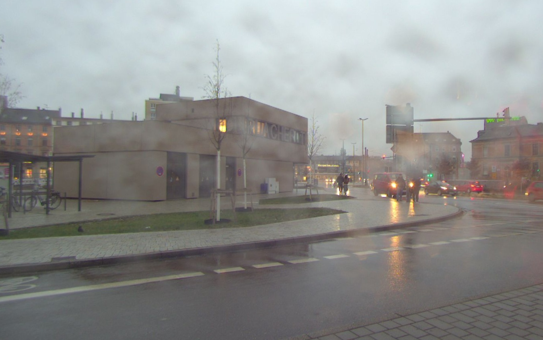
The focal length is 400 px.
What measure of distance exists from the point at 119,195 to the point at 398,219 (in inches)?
716

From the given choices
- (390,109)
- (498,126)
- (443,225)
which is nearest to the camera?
(443,225)

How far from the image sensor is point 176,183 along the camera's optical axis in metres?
24.1

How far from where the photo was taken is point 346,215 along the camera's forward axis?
14.0 m

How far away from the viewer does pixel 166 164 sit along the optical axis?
81.7 ft

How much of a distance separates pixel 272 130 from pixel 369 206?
19.2m

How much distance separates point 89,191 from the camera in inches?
1024

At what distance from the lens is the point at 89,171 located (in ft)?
85.5

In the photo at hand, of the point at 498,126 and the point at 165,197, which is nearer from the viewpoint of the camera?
the point at 165,197

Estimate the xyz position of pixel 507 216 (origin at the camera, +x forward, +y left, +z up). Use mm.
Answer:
(54984, -34183, -6527)

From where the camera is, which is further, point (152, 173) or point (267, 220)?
point (152, 173)

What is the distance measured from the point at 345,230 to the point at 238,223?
3.48m

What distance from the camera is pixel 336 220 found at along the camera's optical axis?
12.2 metres

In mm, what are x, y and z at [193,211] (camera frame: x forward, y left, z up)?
(18639, 3560, -1827)

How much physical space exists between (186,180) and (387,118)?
1364cm

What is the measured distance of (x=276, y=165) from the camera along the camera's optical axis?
120 ft

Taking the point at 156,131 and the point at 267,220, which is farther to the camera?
the point at 156,131

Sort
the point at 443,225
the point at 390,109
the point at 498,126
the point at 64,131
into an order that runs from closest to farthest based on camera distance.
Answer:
the point at 443,225 → the point at 390,109 → the point at 64,131 → the point at 498,126

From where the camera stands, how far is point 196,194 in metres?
27.1

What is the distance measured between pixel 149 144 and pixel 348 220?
15.3 meters

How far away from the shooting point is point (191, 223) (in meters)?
12.7

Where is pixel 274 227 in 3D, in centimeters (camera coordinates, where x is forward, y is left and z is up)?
(1080, -10, -148)

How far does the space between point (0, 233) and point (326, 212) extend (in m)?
10.3
